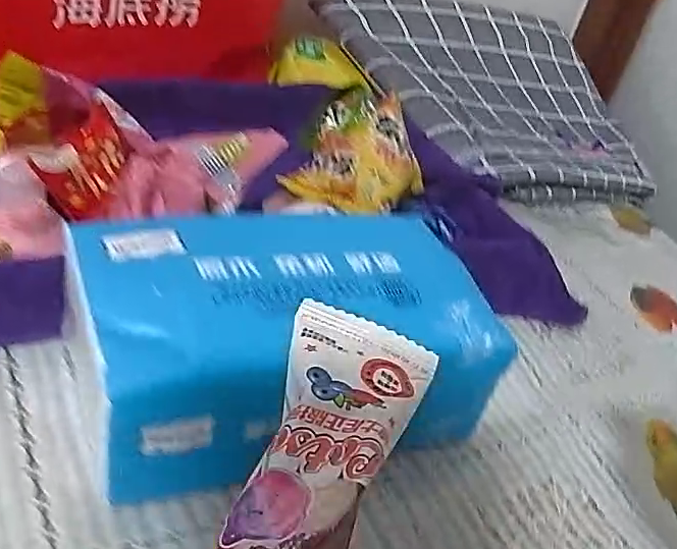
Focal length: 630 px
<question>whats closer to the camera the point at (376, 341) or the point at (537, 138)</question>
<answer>point at (376, 341)</answer>
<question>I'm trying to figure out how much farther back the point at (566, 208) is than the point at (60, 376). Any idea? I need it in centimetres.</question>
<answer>29.7</answer>
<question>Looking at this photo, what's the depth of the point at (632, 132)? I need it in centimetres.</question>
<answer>73.2</answer>
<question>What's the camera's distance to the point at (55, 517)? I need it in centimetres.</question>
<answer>17.7</answer>
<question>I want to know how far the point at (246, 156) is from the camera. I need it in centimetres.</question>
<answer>27.7</answer>
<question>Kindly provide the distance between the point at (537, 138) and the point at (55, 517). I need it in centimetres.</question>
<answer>50.0</answer>
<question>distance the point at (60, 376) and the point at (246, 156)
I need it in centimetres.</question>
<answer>12.5</answer>
